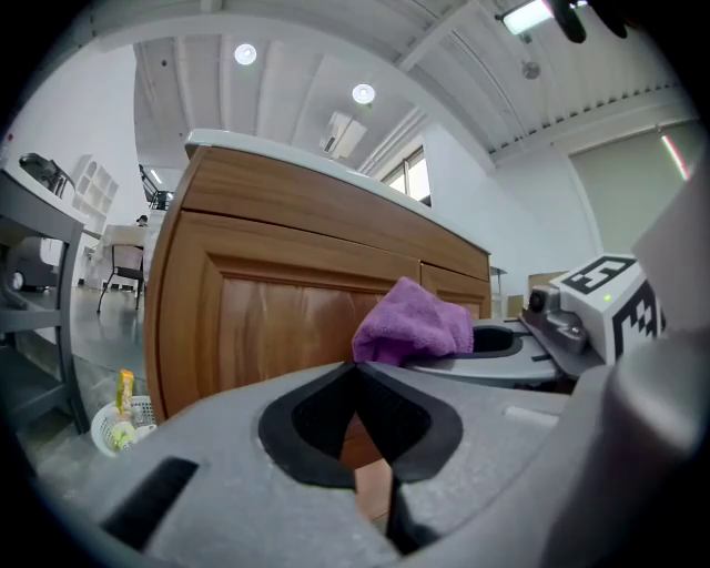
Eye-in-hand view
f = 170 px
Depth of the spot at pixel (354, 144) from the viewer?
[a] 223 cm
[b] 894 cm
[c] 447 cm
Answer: c
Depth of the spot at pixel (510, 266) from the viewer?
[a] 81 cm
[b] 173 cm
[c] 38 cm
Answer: b
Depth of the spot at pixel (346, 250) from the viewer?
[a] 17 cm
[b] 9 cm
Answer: a
